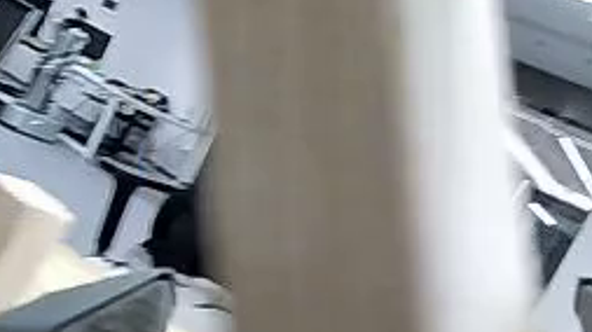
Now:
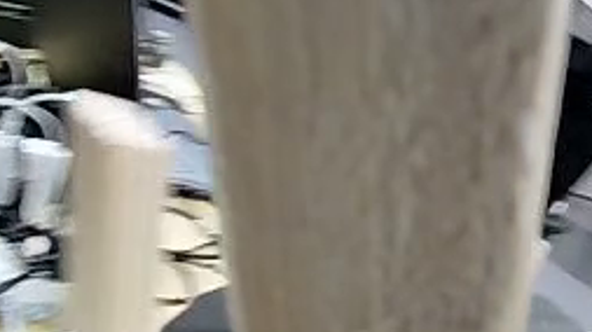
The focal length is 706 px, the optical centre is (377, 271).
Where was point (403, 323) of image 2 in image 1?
moved
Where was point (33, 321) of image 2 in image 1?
out of view
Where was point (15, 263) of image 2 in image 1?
out of view
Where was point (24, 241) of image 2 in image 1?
out of view
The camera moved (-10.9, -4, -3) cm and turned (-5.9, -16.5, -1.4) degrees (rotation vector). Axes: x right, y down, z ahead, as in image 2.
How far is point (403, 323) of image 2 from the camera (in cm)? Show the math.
Match in image 1: it moved, so can't triangulate
Estimated depth ≈ 5.9 cm
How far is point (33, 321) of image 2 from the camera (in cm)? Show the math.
Match in image 1: out of view, so can't triangulate
Estimated depth ≈ 48.9 cm
